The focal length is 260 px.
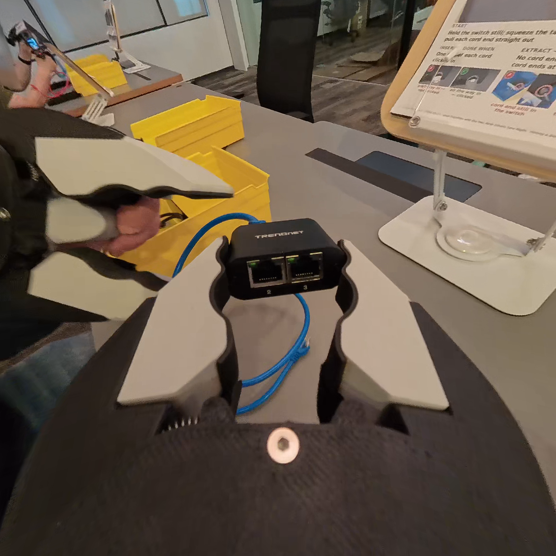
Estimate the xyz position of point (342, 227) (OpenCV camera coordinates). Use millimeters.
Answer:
(118, -94, 470)

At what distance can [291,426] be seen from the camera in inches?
2.14

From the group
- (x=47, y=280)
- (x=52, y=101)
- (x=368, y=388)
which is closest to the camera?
(x=368, y=388)

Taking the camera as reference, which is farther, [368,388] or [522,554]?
[368,388]

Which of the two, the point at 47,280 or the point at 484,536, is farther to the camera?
the point at 47,280

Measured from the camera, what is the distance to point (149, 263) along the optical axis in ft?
1.292

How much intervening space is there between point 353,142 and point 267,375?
639mm

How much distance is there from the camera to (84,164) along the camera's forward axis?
0.410 ft

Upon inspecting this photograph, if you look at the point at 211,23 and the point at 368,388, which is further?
the point at 211,23

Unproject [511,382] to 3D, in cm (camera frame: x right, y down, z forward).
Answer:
(24.4, 10.8, 27.4)

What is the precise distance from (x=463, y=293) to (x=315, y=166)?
43.5cm

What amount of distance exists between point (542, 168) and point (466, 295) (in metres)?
0.165

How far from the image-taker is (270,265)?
0.114 metres

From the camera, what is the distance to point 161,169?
4.94 inches

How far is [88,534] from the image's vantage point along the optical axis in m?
0.042

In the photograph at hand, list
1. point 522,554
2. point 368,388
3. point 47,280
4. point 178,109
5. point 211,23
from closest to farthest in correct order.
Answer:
1. point 522,554
2. point 368,388
3. point 47,280
4. point 178,109
5. point 211,23

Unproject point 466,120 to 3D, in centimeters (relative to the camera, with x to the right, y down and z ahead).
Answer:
(21.0, -17.5, 27.7)

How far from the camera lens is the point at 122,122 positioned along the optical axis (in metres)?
1.172

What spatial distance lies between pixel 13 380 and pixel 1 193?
15.28 inches

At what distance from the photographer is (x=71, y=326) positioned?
4.535ft

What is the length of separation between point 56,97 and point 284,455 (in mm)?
2304

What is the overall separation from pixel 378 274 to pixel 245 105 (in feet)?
3.939

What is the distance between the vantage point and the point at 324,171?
606 mm
